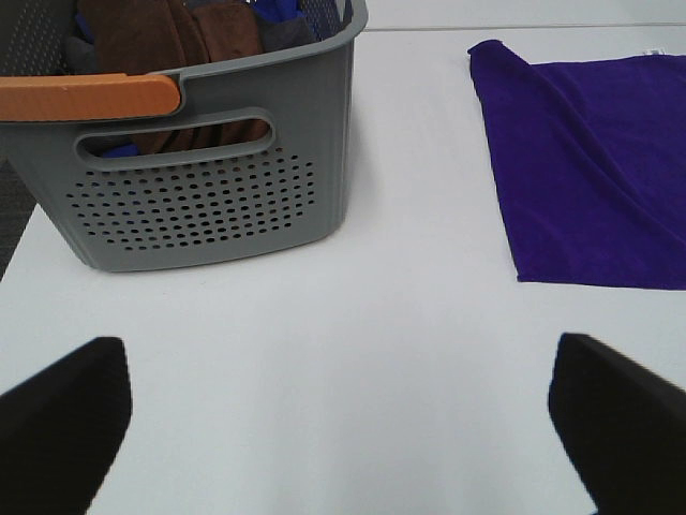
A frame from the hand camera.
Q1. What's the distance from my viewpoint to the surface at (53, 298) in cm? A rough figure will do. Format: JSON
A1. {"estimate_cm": 45}

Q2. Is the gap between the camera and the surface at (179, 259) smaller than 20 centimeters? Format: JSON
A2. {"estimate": false}

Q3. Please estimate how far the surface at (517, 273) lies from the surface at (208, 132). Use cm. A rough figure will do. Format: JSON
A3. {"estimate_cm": 28}

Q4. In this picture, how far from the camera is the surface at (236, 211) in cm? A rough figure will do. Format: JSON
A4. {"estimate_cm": 42}

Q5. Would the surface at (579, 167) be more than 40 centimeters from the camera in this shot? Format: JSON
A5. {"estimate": true}

